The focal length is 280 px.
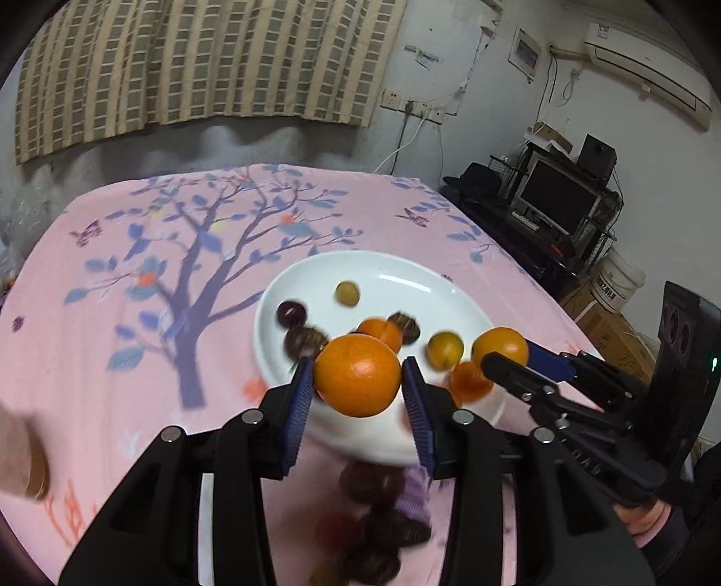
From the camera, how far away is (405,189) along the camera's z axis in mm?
648

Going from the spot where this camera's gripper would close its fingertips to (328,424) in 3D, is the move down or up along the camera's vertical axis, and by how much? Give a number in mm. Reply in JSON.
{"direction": "down", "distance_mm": 61}

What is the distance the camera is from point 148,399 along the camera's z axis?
0.172 meters

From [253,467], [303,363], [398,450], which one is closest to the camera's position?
[253,467]

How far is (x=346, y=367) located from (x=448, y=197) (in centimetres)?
140.7

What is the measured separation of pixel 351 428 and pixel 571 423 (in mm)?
156

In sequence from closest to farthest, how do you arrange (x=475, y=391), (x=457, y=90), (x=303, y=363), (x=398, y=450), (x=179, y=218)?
(x=303, y=363) < (x=398, y=450) < (x=475, y=391) < (x=179, y=218) < (x=457, y=90)

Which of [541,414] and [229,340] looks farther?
[229,340]

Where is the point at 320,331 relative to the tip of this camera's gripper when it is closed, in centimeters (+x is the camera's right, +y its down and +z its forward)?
(-3.2, -0.4, 11.1)

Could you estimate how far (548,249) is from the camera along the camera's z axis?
892 mm

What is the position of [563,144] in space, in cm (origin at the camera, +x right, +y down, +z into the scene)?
(108.1, -79.4, 98.2)

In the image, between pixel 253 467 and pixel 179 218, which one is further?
pixel 179 218

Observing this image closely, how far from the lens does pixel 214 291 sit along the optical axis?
0.278 meters

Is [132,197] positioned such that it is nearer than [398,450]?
No

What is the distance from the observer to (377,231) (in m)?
0.462

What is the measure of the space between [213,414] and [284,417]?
0.151 metres

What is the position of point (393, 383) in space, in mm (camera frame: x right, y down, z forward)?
(16, 37, 113)

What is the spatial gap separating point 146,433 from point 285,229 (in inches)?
12.83

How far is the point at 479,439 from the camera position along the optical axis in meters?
0.062

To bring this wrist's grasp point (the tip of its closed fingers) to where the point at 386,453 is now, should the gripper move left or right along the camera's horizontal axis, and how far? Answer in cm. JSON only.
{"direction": "right", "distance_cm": 2.0}

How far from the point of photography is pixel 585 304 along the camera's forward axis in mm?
933

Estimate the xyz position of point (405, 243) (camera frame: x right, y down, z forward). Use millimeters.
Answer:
(82, -90, 454)

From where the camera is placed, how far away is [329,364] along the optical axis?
0.113 metres

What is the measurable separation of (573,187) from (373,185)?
1.166 metres

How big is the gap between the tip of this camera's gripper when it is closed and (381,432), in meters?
0.105

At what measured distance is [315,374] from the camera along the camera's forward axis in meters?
0.117

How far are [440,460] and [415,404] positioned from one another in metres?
0.031
